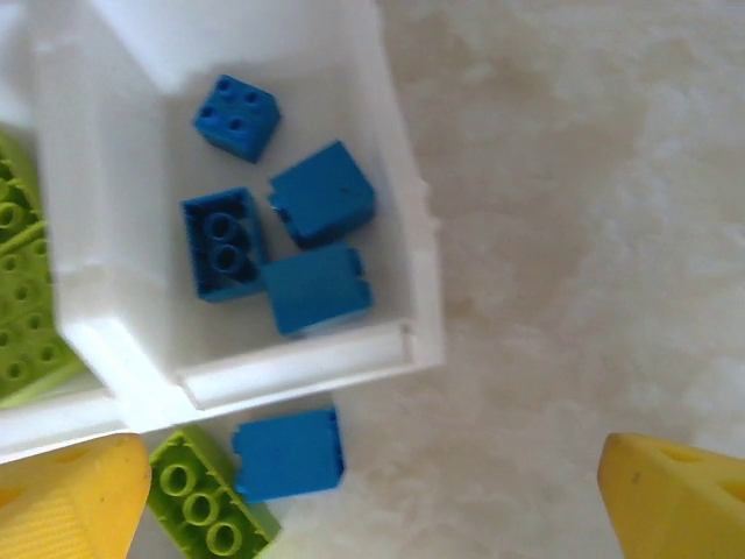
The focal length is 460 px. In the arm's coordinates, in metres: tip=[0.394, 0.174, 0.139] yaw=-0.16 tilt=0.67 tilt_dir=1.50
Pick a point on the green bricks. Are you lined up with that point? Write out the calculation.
Green bricks: pixel (18, 303)
Where the gripper would land if lowered straight down: (391, 416)
Offset right in the picture: about -0.173 m
Offset up in the picture: about 0.052 m
Picture right, in the arm's axes = (cos(yaw), sin(yaw)) = (cos(-0.16), sin(-0.16)) = (0.987, -0.159)
Picture up, in the arm's axes = (-sin(yaw), cos(yaw)) = (0.159, 0.987)
Move = offset right * picture right + offset up * picture up = -0.173 * (0.987, -0.159) + 0.052 * (0.159, 0.987) = (-0.162, 0.079) m
Target = tip + move = (0.394, 0.174) + (-0.162, 0.079) = (0.232, 0.253) m
Distance to move = sqrt((-0.162)^2 + 0.079^2) = 0.180 m
Lined up (within 0.02 m)? 0.180 >= 0.02, so no
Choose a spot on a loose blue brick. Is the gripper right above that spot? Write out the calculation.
Loose blue brick: pixel (288, 454)
Where the gripper would land if lowered straight down: (391, 416)
Offset right in the picture: about -0.041 m
Offset up in the picture: about -0.013 m
Picture right, in the arm's axes = (cos(yaw), sin(yaw)) = (cos(-0.16), sin(-0.16)) = (0.987, -0.159)
Picture up, in the arm's axes = (-sin(yaw), cos(yaw)) = (0.159, 0.987)
Move = offset right * picture right + offset up * picture up = -0.041 * (0.987, -0.159) + (-0.013) * (0.159, 0.987) = (-0.043, -0.006) m
Target = tip + move = (0.394, 0.174) + (-0.043, -0.006) = (0.351, 0.168) m
Distance to move = sqrt((-0.043)^2 + (-0.006)^2) = 0.043 m
Lined up (within 0.02 m)? 0.043 >= 0.02, so no
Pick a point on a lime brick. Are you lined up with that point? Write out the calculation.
Lime brick: pixel (211, 506)
Where the gripper would land if lowered straight down: (391, 416)
Offset right in the picture: about -0.078 m
Offset up in the picture: about -0.037 m
Picture right, in the arm's axes = (cos(yaw), sin(yaw)) = (cos(-0.16), sin(-0.16)) = (0.987, -0.159)
Picture up, in the arm's axes = (-sin(yaw), cos(yaw)) = (0.159, 0.987)
Move = offset right * picture right + offset up * picture up = -0.078 * (0.987, -0.159) + (-0.037) * (0.159, 0.987) = (-0.083, -0.024) m
Target = tip + move = (0.394, 0.174) + (-0.083, -0.024) = (0.311, 0.150) m
Distance to move = sqrt((-0.083)^2 + (-0.024)^2) = 0.086 m
Lined up (within 0.02 m)? 0.086 >= 0.02, so no
